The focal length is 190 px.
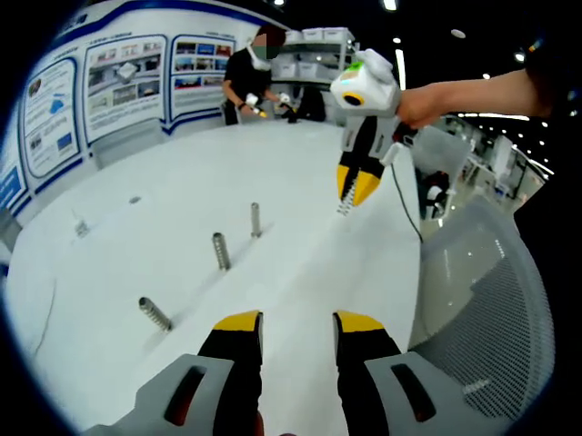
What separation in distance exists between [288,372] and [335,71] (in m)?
3.295

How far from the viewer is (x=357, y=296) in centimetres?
22.4

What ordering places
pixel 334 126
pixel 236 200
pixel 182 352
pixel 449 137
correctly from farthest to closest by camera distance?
pixel 334 126
pixel 449 137
pixel 236 200
pixel 182 352

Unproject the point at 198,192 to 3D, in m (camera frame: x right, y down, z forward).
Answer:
(-0.218, -0.069, 0.397)

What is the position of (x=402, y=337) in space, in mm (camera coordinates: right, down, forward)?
(129, 138, 174)

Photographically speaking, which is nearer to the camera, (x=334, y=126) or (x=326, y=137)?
(x=326, y=137)

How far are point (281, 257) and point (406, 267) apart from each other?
0.201m

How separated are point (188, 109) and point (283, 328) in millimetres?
2436

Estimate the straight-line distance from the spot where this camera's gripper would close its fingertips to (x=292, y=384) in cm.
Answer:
9.7

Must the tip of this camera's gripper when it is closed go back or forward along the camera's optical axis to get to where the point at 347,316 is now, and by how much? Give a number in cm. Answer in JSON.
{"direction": "back", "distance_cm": 2.0}

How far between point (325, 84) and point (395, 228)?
2.364 m

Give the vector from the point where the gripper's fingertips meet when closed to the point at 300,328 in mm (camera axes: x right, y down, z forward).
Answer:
(3, 57, 71)

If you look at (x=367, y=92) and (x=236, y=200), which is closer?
(x=367, y=92)

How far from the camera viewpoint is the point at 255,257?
26.4 cm

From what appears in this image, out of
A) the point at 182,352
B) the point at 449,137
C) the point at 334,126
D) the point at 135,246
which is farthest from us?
the point at 334,126

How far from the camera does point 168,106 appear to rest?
58.61 inches

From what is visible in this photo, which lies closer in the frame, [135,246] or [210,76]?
[135,246]

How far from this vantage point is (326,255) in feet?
0.920

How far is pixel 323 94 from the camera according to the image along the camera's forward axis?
77.84 inches

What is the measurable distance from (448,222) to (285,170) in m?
0.429

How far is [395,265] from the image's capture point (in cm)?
27.1

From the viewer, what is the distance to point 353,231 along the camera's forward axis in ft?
1.092

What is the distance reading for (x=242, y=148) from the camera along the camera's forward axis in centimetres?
69.1

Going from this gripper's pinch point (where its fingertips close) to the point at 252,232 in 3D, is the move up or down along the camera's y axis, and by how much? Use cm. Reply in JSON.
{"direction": "up", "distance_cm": 4.3}

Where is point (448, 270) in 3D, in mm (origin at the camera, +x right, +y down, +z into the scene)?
(248, 78, 231)

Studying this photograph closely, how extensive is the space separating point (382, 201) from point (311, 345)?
14.95 inches

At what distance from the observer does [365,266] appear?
0.877 feet
